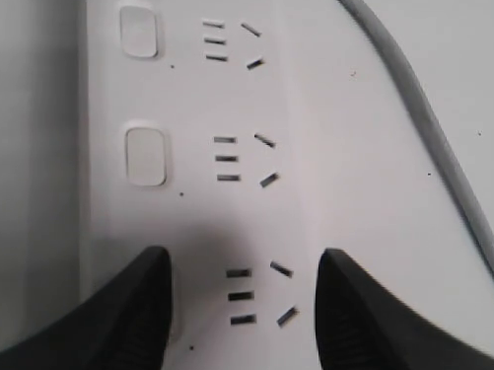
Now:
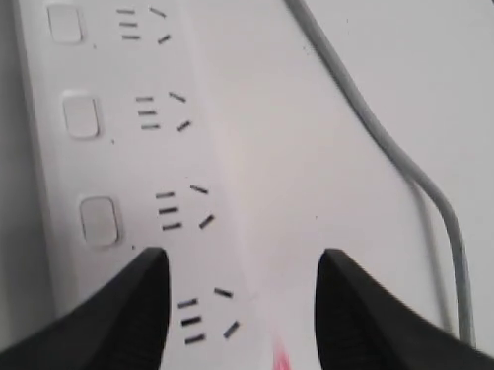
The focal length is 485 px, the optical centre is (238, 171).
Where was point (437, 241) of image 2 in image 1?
out of view
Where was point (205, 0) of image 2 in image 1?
[313, 105]
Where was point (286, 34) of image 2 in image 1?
[406, 151]
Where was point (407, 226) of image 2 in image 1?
out of view
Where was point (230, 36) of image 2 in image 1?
[340, 153]
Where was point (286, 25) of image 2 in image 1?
[407, 139]
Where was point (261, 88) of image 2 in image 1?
[374, 225]
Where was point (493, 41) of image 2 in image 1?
out of view
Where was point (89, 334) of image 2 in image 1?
on the gripper
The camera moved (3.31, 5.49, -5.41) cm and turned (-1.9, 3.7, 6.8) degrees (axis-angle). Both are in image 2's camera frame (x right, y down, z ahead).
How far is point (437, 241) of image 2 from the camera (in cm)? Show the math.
Same point in image 1: out of view, so can't triangulate
Depth ≈ 27.7 cm
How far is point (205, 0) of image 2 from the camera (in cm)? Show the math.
Same point in image 1: (313, 105)
Lens distortion: small
Corrected for the turn = (313, 105) rotated by (1.9, -3.7, -6.8) degrees = (272, 83)
Parallax in y = 83 − 0 = 83 px
Pixels from centre = 83 − 171 = -88 px
Depth = (focal length × move down − pixels from centre × move ahead) / parallax = (485 × 5.49 − (-88) × (-5.41)) / 83 = (2662.65 − 476.08) / 83 = 2186.57 / 83 = 26.3 cm
